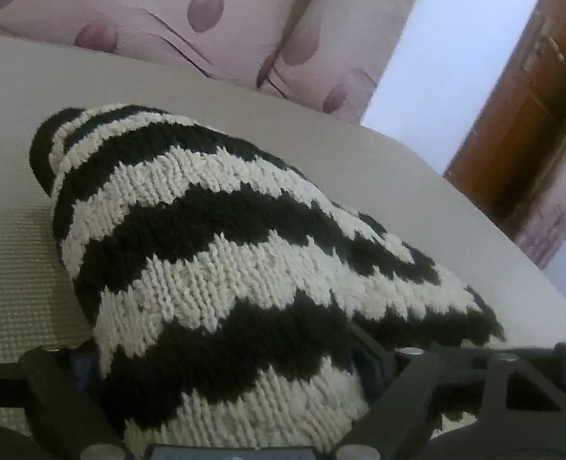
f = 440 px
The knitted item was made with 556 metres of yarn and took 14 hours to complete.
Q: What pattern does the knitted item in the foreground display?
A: The knitted item displays alternating black and off-white stripes.
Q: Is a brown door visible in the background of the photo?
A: Yes, it is.
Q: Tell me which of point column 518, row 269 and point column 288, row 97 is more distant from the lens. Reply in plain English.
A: Comparing point column 518, row 269 with point column 288, row 97, the object at greater depth is point column 288, row 97.
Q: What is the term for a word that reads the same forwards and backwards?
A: A palindrome.
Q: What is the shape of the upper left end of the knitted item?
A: The upper left end of the knitted item is rounded.
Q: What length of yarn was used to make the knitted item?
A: The knitted item was made with 556 metres of yarn.
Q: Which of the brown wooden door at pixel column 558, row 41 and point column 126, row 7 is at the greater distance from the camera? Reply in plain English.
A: Of the brown wooden door at pixel column 558, row 41 and point column 126, row 7, the one sitting further away is the brown wooden door at pixel column 558, row 41.
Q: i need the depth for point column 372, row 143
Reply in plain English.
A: Point column 372, row 143 sits 74.3 cm from the camera.
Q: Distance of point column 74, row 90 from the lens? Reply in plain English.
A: In this image, the depth of point column 74, row 90 is roughly 36.6 cm.
